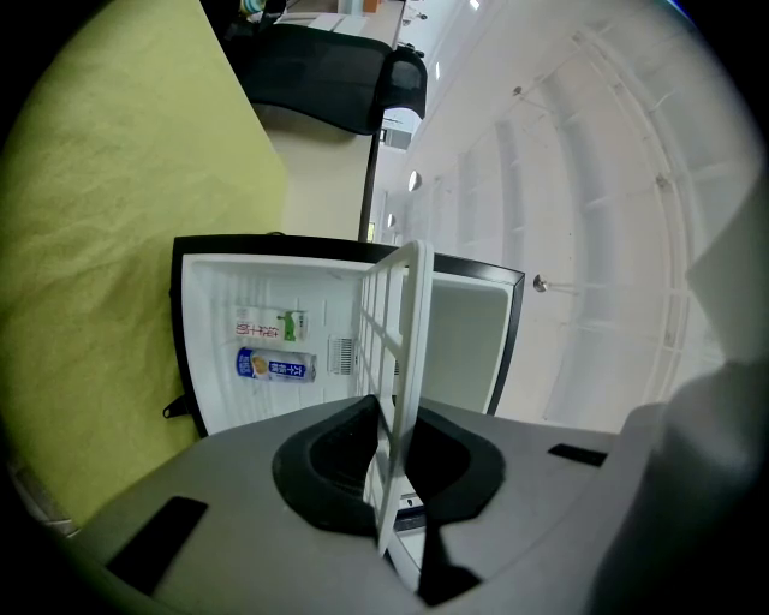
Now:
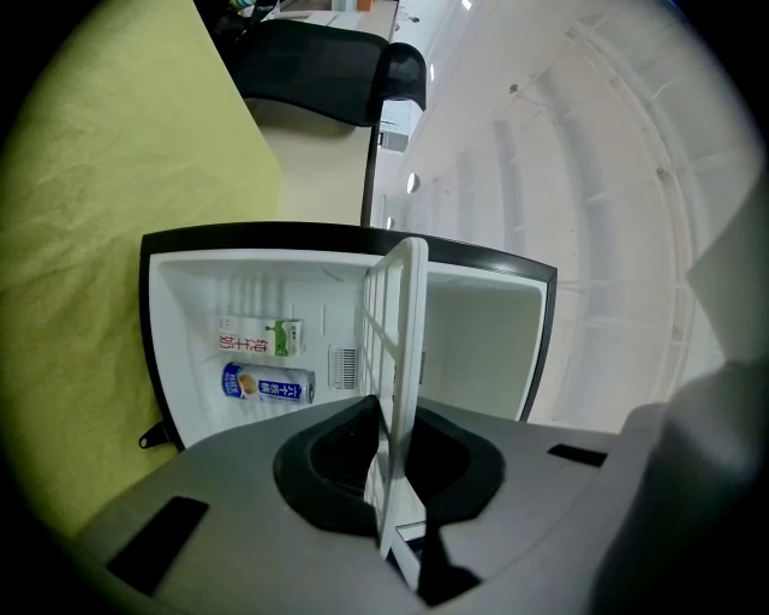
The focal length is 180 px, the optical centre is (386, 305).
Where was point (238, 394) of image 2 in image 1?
[250, 374]
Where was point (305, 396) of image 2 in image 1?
[308, 376]
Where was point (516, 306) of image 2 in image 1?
[483, 307]
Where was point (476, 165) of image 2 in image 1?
[478, 165]
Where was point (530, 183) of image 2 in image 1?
[531, 185]
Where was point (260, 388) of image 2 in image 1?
[270, 368]
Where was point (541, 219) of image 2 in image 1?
[540, 221]
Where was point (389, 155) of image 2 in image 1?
[392, 152]
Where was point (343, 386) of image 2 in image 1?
[340, 371]
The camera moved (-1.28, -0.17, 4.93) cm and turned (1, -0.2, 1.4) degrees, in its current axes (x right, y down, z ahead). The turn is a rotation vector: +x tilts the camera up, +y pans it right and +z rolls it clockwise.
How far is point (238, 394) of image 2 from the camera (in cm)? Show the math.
In image 1: (250, 374)
Lens distortion: too large to triangulate
Estimated depth ≈ 19.8 cm
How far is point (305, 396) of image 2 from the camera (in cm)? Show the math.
In image 1: (308, 376)
Lens distortion: too large to triangulate
Estimated depth ≈ 21.6 cm
